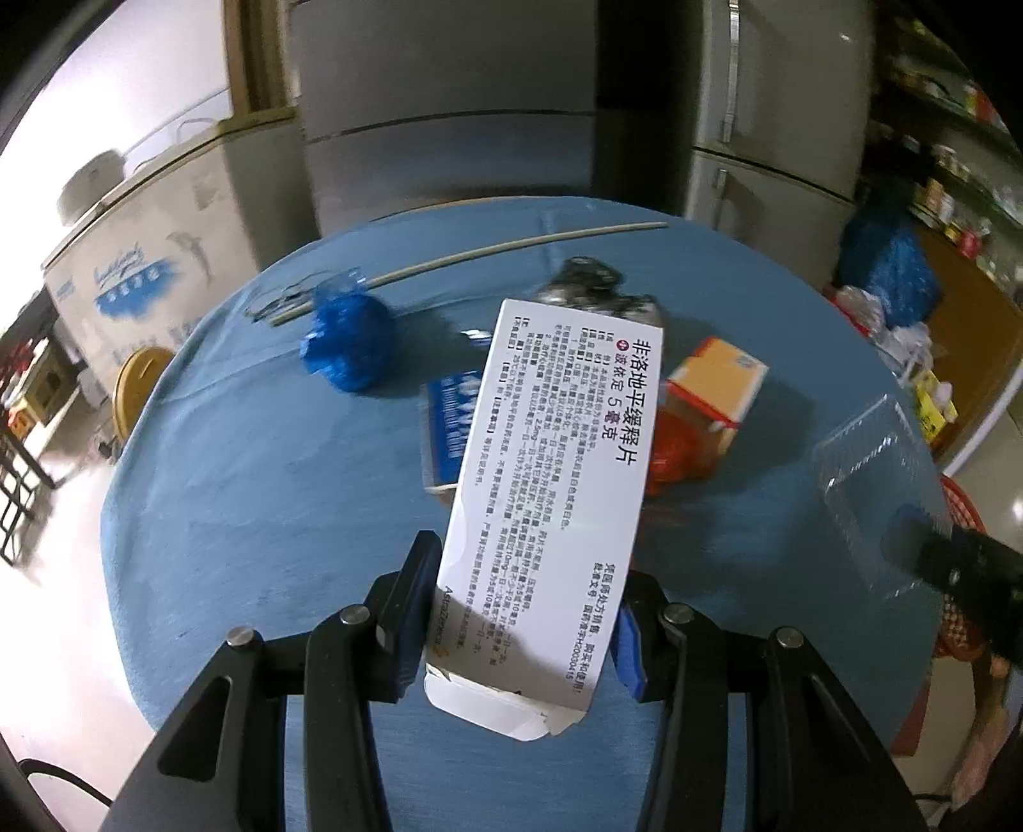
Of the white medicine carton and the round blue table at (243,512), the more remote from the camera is the round blue table.
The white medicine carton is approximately 4.3cm in width.
